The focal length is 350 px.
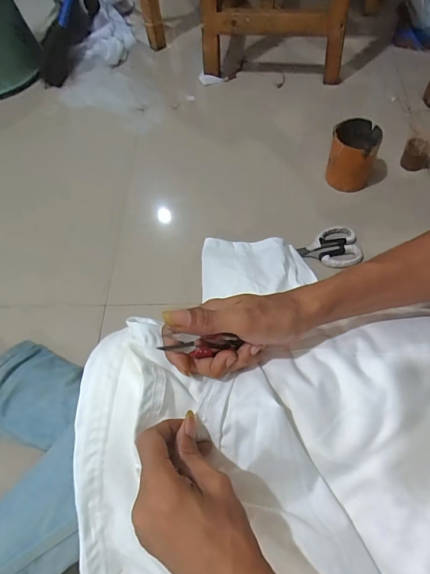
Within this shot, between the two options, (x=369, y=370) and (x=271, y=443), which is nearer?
(x=271, y=443)

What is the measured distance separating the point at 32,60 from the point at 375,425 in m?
1.20

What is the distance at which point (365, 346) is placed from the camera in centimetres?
33.8

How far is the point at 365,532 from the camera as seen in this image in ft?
0.96

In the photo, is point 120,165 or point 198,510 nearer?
point 198,510

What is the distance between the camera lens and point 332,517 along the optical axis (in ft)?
0.96

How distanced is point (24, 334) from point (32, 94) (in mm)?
712

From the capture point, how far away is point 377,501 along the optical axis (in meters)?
0.30

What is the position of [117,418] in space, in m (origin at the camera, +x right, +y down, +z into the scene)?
(-0.082, 0.113, 0.299)

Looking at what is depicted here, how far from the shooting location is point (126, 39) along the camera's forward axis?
3.326 feet

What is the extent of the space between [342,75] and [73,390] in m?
0.89

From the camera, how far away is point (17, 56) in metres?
1.00

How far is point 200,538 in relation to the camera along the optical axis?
0.21 meters

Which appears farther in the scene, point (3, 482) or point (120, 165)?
point (120, 165)

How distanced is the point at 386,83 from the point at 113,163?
673 millimetres

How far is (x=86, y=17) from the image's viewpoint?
113.1cm

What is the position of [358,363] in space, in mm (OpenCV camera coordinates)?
(141, 75, 332)

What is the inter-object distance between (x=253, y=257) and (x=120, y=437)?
0.36m

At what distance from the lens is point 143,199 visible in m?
0.85

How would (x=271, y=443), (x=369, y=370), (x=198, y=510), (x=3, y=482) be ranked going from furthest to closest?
1. (x=3, y=482)
2. (x=369, y=370)
3. (x=271, y=443)
4. (x=198, y=510)

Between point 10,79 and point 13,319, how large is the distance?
73.6cm

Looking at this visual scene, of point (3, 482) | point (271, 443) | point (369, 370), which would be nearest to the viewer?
point (271, 443)

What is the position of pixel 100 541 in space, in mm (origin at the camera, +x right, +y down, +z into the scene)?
(-104, 234, 315)
